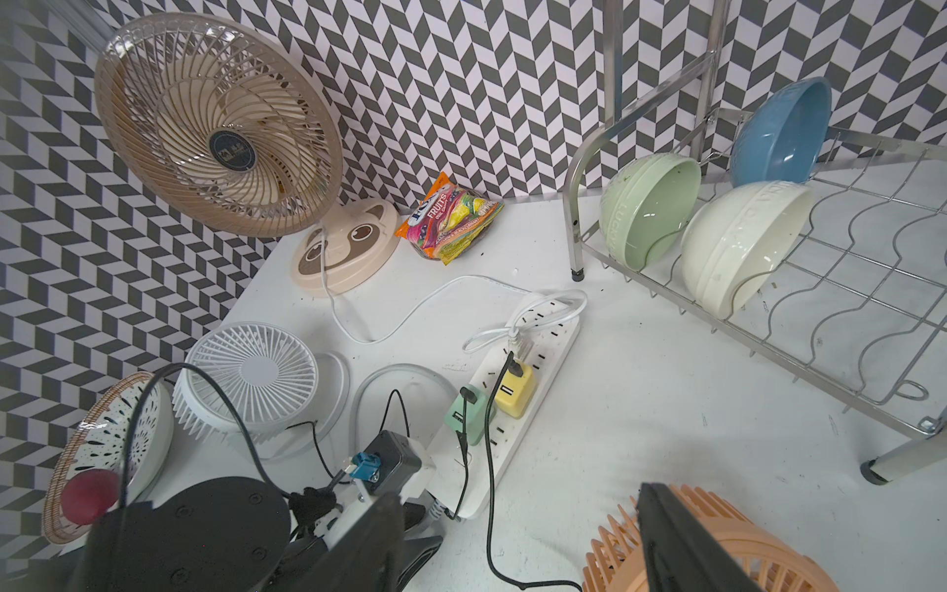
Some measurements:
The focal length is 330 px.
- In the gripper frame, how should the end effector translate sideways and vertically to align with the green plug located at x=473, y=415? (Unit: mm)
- left: 16 mm and down: 160 mm
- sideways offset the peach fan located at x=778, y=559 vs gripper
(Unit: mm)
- right: 153 mm
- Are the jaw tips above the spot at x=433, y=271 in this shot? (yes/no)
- no
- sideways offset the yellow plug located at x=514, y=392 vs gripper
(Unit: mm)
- right: 25 mm
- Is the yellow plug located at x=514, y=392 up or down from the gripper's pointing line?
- down
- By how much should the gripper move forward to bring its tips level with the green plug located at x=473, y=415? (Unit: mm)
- 194 mm
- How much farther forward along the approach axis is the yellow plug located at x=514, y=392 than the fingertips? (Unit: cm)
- 19.4 cm
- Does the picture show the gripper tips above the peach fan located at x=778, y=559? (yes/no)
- yes
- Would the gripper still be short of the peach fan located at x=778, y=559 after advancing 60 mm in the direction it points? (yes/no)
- no
